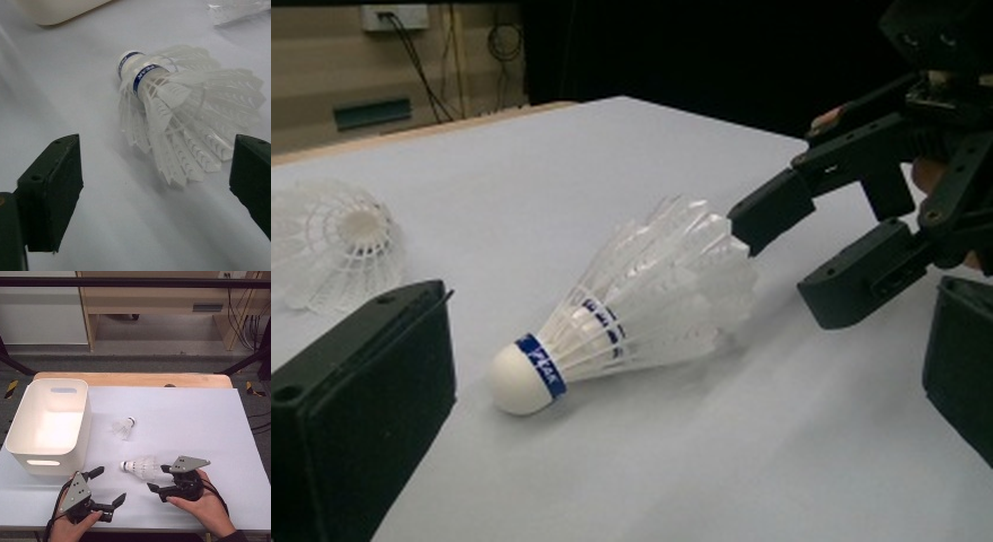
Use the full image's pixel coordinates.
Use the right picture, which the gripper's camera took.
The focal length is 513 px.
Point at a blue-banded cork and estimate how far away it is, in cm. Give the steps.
Position in the image: (529, 373)
Edge pixels: (493, 397), (553, 358)
Span in the image = √((553 - 493)² + (397 - 358)²) = 72 px
Actual span ≈ 2.7 cm
Depth = focal length · actual span / span in the image = 513 · 2.7 / 72 = 19.2 cm
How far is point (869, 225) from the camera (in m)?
0.353
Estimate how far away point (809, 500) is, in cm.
16.9
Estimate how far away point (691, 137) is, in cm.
51.4
